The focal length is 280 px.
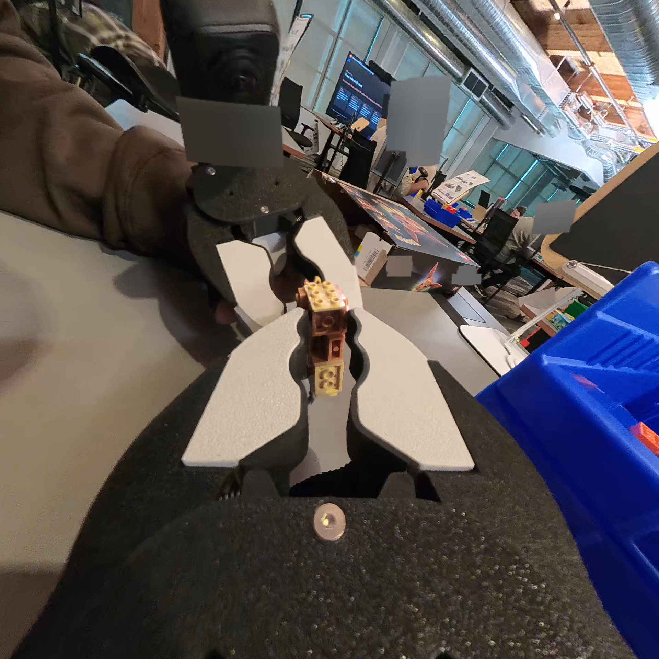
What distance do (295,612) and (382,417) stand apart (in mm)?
43

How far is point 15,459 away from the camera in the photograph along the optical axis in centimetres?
12.0

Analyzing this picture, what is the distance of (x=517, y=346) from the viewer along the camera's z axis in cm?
51.8

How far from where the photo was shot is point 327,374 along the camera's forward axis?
154 mm

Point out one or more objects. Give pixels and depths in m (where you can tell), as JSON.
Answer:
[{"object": "red brick", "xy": [645, 437]}, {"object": "dark printed box", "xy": [410, 228]}, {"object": "assembly", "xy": [326, 338], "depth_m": 0.143}, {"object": "brown sleeve", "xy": [71, 160], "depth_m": 0.209}]

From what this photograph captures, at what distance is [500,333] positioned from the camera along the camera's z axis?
1.765 ft

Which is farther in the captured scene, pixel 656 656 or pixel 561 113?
pixel 561 113

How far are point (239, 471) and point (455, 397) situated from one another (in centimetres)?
6.2

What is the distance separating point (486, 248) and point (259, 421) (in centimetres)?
411.6

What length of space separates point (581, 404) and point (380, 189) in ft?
7.569

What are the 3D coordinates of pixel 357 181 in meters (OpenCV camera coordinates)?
(0.236, -1.252, 2.337)

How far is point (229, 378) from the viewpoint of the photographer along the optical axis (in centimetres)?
8.5

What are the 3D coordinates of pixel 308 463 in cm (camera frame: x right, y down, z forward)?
(-1.4, 8.6, 17.8)

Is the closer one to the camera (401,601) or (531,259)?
(401,601)

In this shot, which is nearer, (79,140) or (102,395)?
(102,395)

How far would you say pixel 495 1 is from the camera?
11.776 ft

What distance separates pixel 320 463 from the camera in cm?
18.2

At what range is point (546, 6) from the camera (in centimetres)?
371.4
